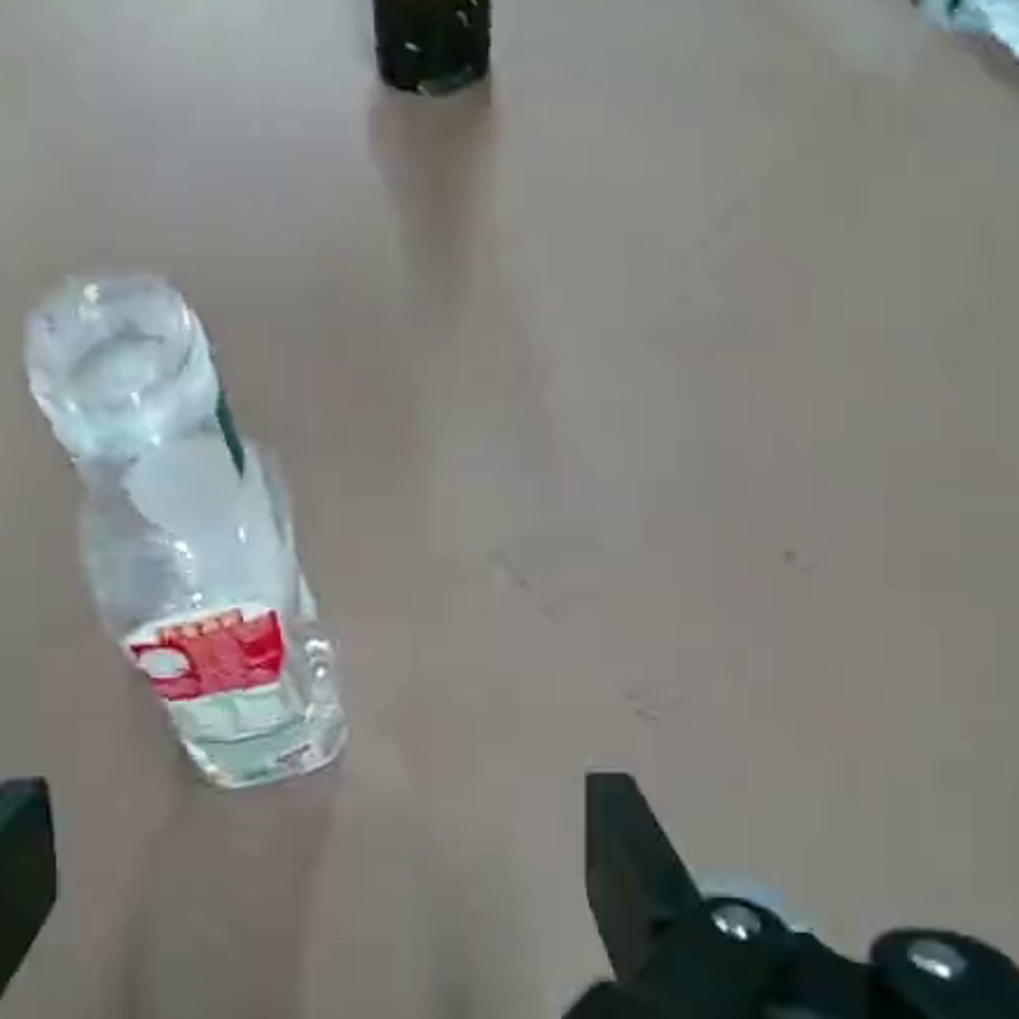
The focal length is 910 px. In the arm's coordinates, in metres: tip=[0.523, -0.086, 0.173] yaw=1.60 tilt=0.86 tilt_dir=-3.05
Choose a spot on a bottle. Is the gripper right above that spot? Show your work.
Bottle: pixel (199, 587)
Where the gripper would land: (395, 1002)
Offset right in the picture ≈ -0.041 m
Offset up in the picture ≈ 0.071 m
Picture right, in the arm's axes = (cos(yaw), sin(yaw)) = (cos(1.60), sin(1.60)) = (-0.029, 1.000)
Picture up, in the arm's axes = (-sin(yaw), cos(yaw)) = (-1.000, -0.029)
Move = offset right · picture right + offset up · picture up = -0.041 · (-0.029, 1.000) + 0.071 · (-1.000, -0.029) = (-0.070, -0.043) m
New position = tip + move = (0.523, -0.086) + (-0.070, -0.043) = (0.453, -0.129) m
Length of the move = √((-0.070)² + (-0.043)²) = 0.082 m
Lined up (within 0.02 m)? 0.082 ≥ 0.02, so no
